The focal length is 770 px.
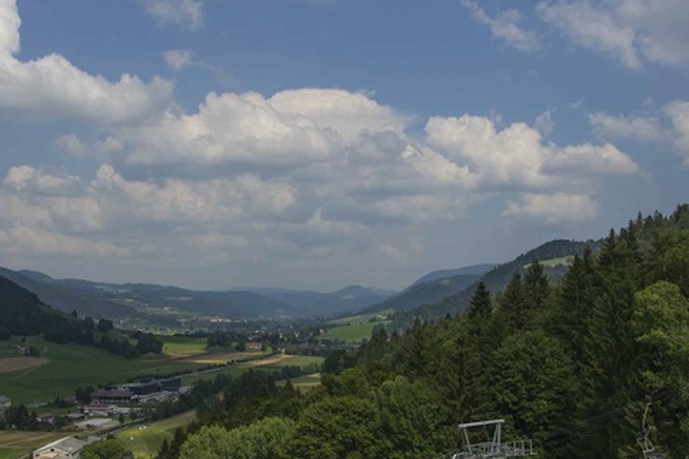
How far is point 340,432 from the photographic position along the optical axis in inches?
1735

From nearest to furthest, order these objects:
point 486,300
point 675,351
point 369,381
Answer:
point 675,351 → point 369,381 → point 486,300

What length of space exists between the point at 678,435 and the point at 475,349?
13.6 metres

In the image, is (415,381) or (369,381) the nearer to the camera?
(415,381)

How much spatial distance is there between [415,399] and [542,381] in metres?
6.61

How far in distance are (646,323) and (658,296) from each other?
4.16 feet

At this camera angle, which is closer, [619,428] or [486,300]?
[619,428]

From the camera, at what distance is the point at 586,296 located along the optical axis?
47.9 meters

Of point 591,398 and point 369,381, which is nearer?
point 591,398

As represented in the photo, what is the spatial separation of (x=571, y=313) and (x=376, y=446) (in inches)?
585

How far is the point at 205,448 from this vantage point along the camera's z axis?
4859 centimetres

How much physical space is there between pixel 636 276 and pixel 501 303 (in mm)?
19780

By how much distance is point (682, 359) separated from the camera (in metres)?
32.7

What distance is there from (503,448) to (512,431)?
6030 mm

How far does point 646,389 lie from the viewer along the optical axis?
1309 inches

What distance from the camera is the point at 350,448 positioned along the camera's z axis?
43991 mm

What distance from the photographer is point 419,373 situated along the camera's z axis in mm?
53060

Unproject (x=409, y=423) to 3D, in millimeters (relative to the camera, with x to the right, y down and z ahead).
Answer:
(3366, 10358, 41050)

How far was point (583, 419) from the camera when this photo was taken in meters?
38.6

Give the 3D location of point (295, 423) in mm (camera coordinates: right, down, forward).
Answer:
(-3359, 13117, 51126)

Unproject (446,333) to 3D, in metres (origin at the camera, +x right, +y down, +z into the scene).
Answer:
(7.85, 8.29, 61.58)

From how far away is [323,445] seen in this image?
43.9m

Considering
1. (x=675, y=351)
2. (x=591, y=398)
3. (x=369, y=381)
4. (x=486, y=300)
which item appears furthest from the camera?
(x=486, y=300)
